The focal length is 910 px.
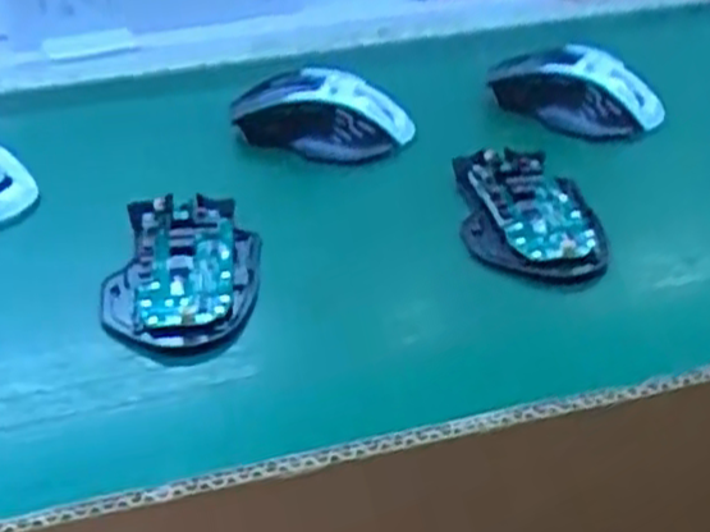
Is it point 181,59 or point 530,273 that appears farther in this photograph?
point 181,59

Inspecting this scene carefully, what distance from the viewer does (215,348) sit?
413mm

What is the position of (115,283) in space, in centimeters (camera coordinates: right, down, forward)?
(-11.9, 0.9, 44.6)

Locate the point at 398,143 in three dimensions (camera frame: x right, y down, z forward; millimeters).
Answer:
(26, -73, 544)

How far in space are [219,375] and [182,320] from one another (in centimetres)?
3.5

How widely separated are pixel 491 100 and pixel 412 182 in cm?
11.8

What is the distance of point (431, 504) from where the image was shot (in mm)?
330

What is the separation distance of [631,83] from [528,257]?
0.186 metres

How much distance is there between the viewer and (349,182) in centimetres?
52.0

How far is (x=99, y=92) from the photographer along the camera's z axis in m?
0.675

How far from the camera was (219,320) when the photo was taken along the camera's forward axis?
16.56 inches

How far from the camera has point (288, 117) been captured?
0.555 metres

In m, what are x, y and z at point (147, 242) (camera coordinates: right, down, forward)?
(-0.105, -0.012, 0.457)

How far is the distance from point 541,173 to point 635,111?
97 millimetres

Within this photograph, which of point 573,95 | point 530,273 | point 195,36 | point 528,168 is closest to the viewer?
point 530,273

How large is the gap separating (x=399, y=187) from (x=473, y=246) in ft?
0.221

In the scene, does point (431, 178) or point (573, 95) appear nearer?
point (431, 178)

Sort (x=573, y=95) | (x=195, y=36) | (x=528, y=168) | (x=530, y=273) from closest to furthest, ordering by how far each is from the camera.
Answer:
(x=530, y=273) → (x=528, y=168) → (x=573, y=95) → (x=195, y=36)

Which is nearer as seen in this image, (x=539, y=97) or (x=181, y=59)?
(x=539, y=97)

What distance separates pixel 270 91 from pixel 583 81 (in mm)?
196

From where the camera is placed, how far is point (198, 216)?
0.473 m

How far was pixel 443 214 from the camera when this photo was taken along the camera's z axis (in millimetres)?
481

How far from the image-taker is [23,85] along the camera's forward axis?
2.327 ft
